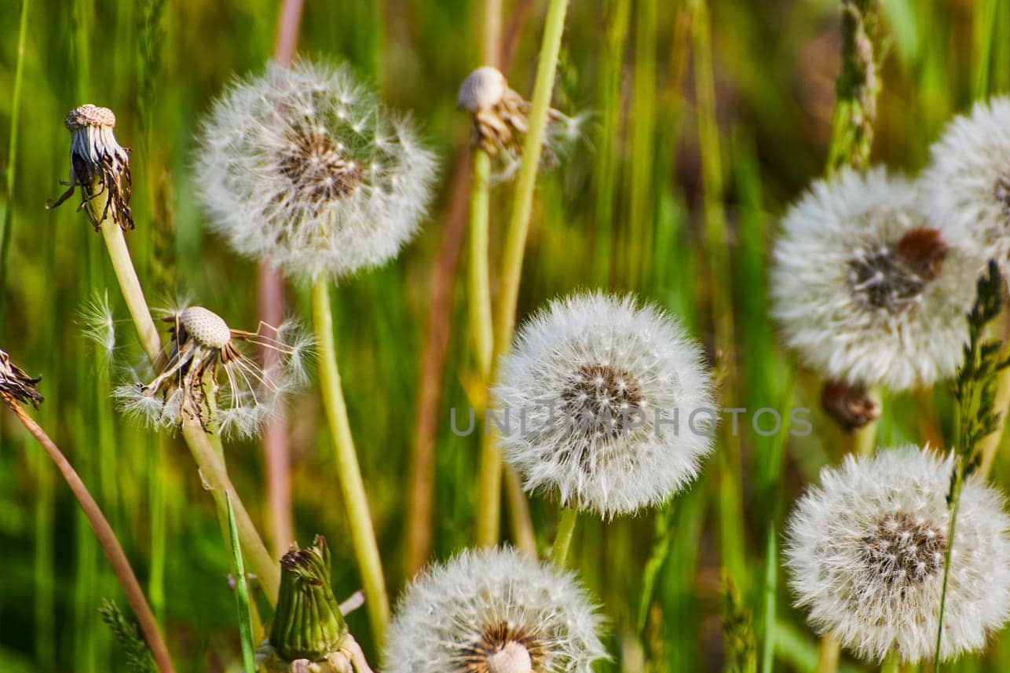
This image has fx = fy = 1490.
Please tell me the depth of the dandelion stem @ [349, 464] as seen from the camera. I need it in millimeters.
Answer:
286mm
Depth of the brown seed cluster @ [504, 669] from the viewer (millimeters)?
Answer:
254mm
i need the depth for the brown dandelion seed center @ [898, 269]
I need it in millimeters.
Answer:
308mm
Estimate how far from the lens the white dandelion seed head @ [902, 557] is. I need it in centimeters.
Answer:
26.9cm
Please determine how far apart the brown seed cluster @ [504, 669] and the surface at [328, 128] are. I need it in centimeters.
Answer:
11.0cm
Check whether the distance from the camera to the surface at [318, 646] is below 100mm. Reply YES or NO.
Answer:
NO
